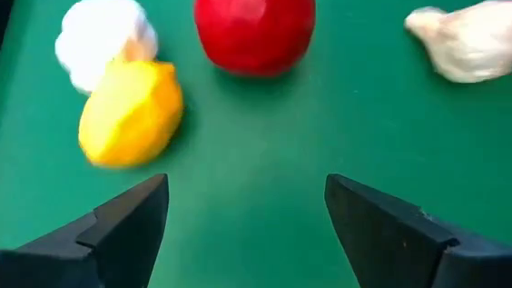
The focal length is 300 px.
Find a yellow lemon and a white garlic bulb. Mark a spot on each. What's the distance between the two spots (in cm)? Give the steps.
Yellow lemon: pixel (132, 114), depth ≈ 15.7 cm
White garlic bulb: pixel (103, 33), depth ≈ 16.9 cm
Offset across the image ≈ 5.3 cm
Depth offset = 16.9 - 15.7 = 1.2 cm
Straight-line distance = √(offset across the image² + depth offset²) = √(5.3² + 1.2²) = 5.4 cm
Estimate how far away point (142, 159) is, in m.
0.17
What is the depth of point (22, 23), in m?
0.24
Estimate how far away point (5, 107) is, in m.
0.22
